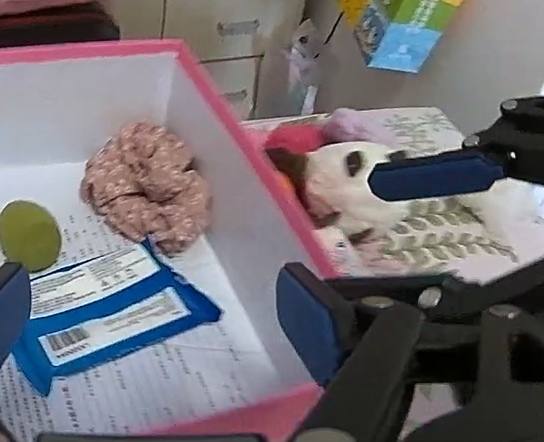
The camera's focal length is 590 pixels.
- Estimate how far from the lens point (331,407) is. Round it.
- 7 centimetres
- what is distance of point (286,164) to the camera
Round it.
- 46 centimetres
- How far does point (67,232) lie from the point of view of this shot? Round it.
- 41 centimetres
- Who is nearer to the camera, point (103,353) or point (153,260)?
- point (103,353)
